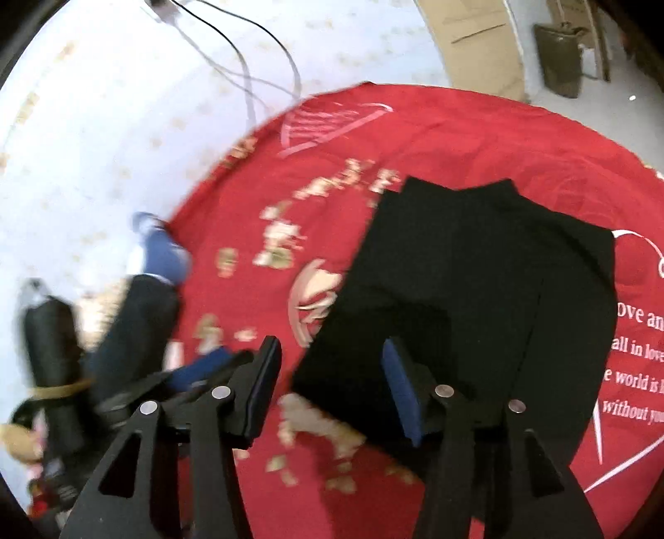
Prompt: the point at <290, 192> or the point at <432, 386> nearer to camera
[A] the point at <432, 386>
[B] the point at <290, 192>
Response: [A]

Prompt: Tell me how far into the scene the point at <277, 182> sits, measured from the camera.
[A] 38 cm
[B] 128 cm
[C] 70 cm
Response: [A]

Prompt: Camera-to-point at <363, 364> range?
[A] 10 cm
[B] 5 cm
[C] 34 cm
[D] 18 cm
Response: [D]

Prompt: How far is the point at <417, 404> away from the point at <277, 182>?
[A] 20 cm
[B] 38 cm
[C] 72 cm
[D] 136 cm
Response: [B]

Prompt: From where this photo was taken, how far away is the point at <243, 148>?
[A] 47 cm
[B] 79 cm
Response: [A]

